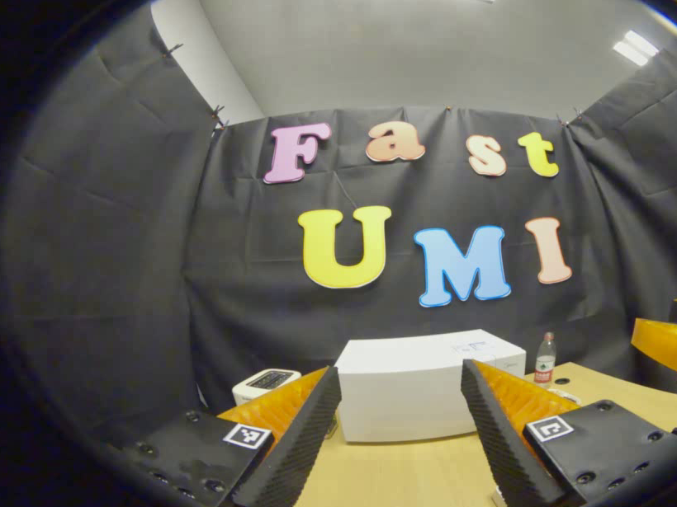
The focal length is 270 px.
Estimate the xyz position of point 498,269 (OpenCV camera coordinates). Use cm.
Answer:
(60.3, 7.6, 87.1)

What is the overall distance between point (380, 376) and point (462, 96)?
275.0 centimetres

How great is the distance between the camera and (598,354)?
2.059ft

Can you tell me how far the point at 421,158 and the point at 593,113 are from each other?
3.922 ft

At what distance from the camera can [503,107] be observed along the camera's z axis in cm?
191.0

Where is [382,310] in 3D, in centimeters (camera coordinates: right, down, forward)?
(15.1, 23.0, 90.3)

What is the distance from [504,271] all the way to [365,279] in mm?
543

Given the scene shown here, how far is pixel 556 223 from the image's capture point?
86.4 centimetres

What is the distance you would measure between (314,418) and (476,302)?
3.077ft

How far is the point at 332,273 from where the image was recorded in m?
0.940

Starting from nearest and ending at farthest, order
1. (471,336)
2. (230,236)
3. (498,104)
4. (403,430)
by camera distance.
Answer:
(403,430) < (471,336) < (230,236) < (498,104)

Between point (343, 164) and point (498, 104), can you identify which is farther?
point (498, 104)

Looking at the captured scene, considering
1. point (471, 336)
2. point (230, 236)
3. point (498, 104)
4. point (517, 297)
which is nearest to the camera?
point (471, 336)

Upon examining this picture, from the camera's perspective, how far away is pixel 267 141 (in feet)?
3.800

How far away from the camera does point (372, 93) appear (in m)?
2.187

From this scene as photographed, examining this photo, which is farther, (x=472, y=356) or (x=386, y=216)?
(x=386, y=216)

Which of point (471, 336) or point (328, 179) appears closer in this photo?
point (471, 336)

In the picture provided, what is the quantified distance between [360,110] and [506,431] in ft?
4.696

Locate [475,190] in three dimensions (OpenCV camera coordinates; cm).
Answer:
(55.1, -29.6, 94.7)

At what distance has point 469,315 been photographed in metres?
0.862

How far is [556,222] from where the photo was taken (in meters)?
0.866

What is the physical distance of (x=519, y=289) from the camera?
838 millimetres

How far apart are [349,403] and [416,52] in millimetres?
2692
